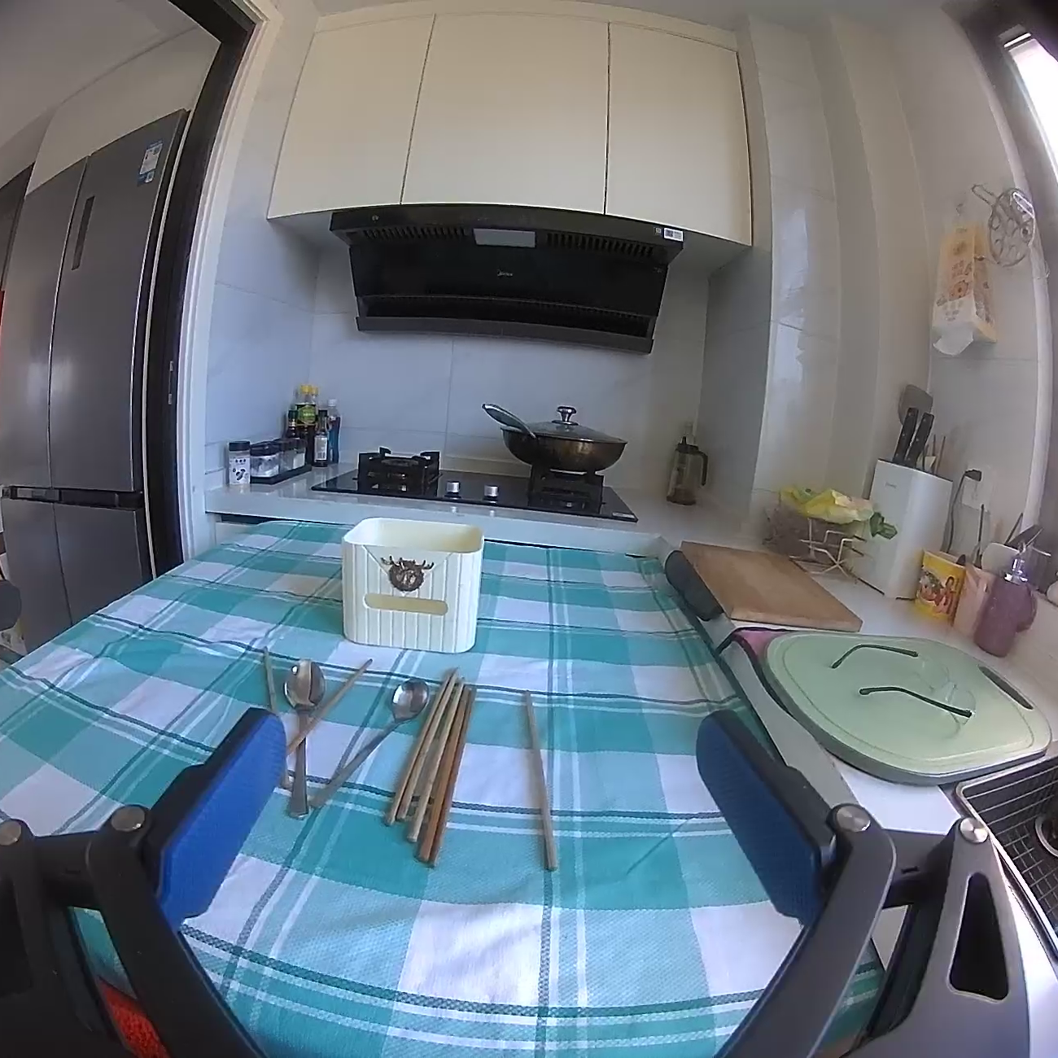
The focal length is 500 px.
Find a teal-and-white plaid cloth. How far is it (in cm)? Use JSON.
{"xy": [336, 946], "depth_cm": 21.5}
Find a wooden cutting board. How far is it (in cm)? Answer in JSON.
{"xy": [757, 585], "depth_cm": 65.9}
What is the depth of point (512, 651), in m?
0.601
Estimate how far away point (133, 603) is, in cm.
59.1
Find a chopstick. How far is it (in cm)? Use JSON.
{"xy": [535, 751], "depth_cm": 41.8}
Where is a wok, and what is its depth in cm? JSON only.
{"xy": [562, 446], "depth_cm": 111.4}
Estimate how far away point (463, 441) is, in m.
1.528
